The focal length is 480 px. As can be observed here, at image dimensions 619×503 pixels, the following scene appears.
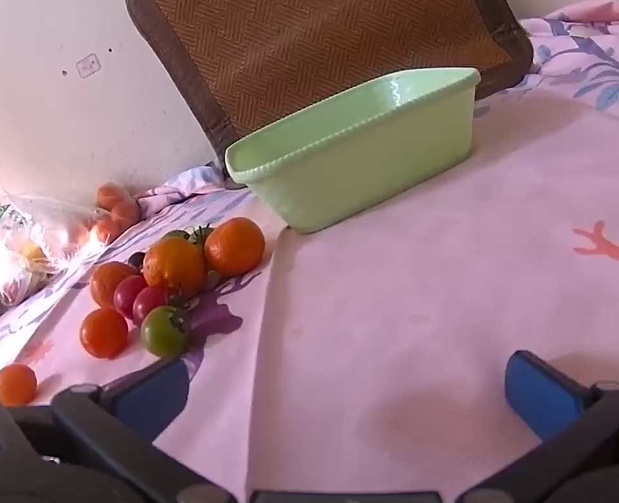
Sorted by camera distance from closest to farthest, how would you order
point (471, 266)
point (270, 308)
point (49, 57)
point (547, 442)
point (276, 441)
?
point (547, 442)
point (276, 441)
point (471, 266)
point (270, 308)
point (49, 57)

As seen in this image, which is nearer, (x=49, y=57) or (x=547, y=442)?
(x=547, y=442)

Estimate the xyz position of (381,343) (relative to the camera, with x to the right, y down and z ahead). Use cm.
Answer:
(2.7, 3.5, 18.2)

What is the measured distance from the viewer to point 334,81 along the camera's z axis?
20.22 inches

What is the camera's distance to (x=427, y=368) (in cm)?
16.2

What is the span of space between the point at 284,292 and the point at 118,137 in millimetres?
444

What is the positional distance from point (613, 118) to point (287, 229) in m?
0.221

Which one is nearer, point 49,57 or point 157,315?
point 157,315

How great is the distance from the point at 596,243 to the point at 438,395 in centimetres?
8.9

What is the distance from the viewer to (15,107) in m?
0.564

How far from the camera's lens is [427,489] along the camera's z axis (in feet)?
0.403

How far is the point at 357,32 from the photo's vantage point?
482 millimetres

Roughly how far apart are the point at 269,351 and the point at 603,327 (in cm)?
13.4

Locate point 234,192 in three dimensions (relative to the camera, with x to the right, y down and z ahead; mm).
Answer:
(-78, -61, 497)

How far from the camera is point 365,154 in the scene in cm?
26.7

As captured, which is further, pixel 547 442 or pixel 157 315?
pixel 157 315

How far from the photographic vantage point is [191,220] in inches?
17.99

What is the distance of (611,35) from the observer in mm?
381

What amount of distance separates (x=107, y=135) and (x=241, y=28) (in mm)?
225

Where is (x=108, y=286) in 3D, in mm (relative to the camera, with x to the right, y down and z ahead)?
(-136, 24, 306)

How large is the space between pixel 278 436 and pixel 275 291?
3.63 inches

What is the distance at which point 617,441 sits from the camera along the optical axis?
6.8cm

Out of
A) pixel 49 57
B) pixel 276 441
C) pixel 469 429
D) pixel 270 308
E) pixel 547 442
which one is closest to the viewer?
pixel 547 442
